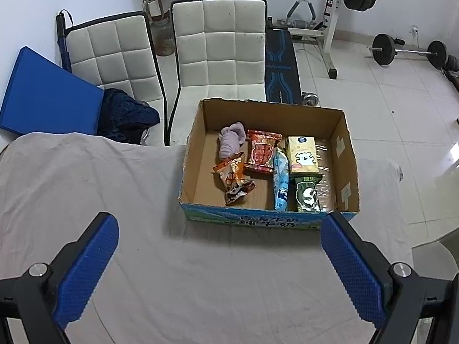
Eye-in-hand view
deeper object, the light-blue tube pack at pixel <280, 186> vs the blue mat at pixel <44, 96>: blue mat
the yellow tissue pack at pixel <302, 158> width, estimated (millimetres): 63
